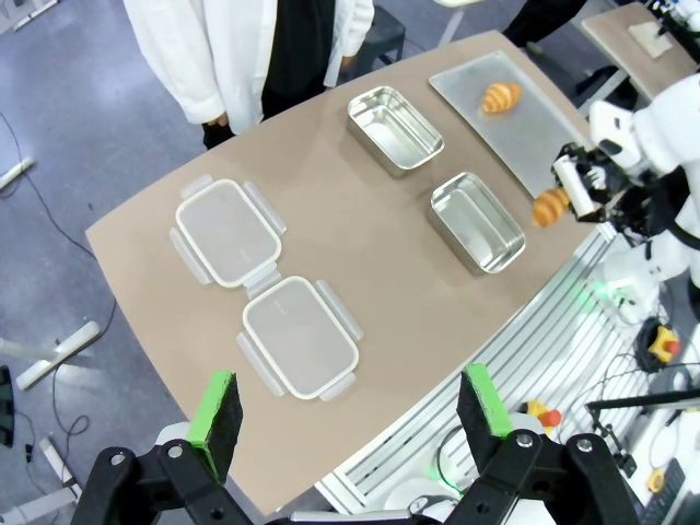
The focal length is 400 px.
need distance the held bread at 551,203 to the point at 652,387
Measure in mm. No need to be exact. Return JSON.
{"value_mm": 803}

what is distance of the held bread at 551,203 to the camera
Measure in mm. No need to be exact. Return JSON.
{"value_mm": 544}

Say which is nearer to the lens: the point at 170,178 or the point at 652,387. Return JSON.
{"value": "point at 170,178"}

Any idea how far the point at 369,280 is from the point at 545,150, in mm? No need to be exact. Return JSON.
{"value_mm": 567}

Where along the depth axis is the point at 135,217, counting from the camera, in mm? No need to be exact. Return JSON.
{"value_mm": 647}

